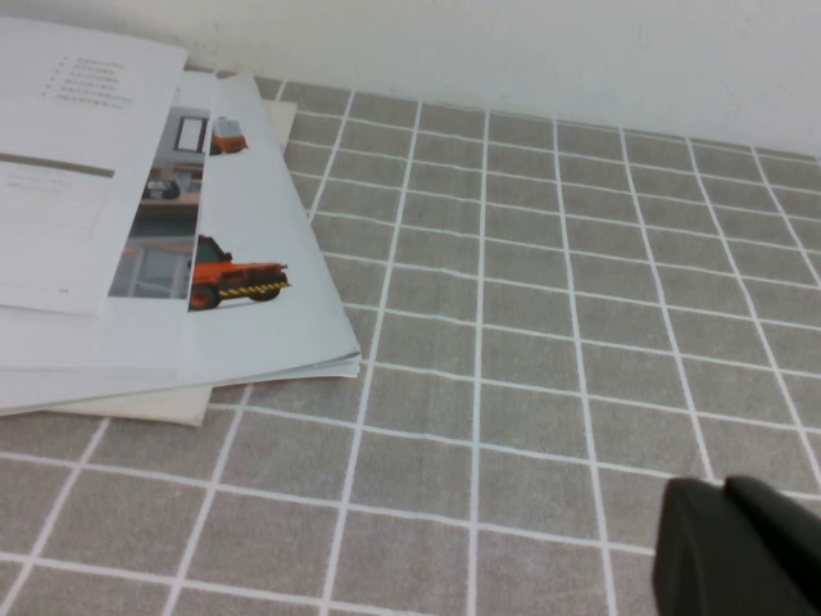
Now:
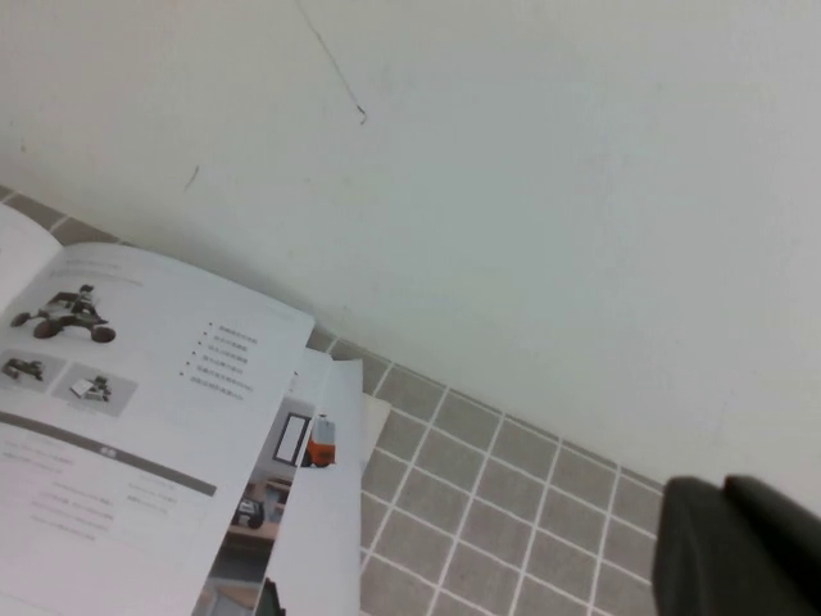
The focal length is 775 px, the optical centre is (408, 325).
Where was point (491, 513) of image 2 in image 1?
[435, 169]
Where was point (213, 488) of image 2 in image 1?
[111, 171]
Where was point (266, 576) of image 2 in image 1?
[198, 232]
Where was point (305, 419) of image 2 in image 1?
[202, 119]
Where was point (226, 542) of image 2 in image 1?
[141, 211]
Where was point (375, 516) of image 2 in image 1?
[309, 187]
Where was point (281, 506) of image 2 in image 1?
[197, 181]
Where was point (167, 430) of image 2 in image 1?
[40, 134]
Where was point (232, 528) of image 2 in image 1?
[145, 201]
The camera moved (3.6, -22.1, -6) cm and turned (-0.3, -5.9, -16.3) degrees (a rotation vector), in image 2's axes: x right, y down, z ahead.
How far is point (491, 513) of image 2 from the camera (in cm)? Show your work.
Match in image 1: (435, 169)
Lens distortion: small
Corrected for the turn = (435, 169) rotated by (0.3, 5.9, 16.3) degrees = (559, 188)
Disparity in y = 188 - 513 = -325 px
Pixels from centre = 188 - 325 = -137 px
Depth = (focal length · move down - pixels from centre · move ahead) / disparity = (775 · (-22.1) - (-137) · (-6)) / (-325) = (-17127.5 - 822) / (-325) = -17949.5 / (-325) = 55.2 cm
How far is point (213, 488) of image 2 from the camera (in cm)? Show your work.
Match in image 1: (111, 171)
Lens distortion: small
Corrected for the turn = (111, 171) rotated by (0.3, 5.9, 16.3) degrees = (251, 108)
Disparity in y = 108 - 488 = -380 px
Pixels from centre = 108 - 325 = -217 px
Depth = (focal length · move down - pixels from centre · move ahead) / disparity = (775 · (-22.1) - (-217) · (-6)) / (-380) = (-17127.5 - 1302) / (-380) = -18429.5 / (-380) = 48.5 cm
